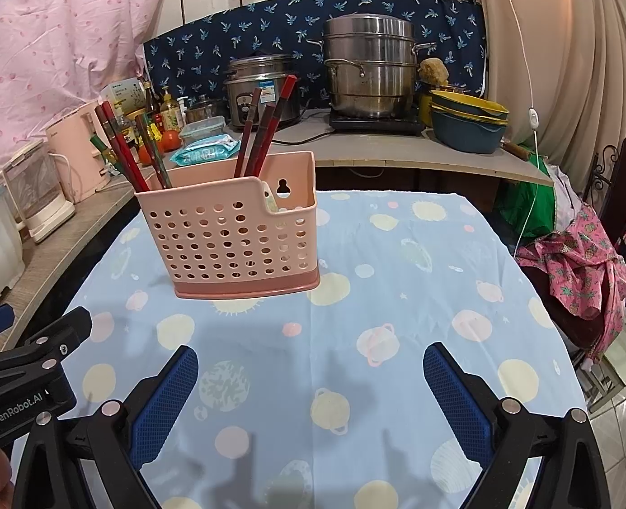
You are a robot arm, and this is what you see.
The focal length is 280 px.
true distance point (247, 377) to point (362, 86): 74.7 centimeters
camera depth of point (362, 86): 66.6 centimeters
point (133, 250) or point (496, 368) in front: point (496, 368)
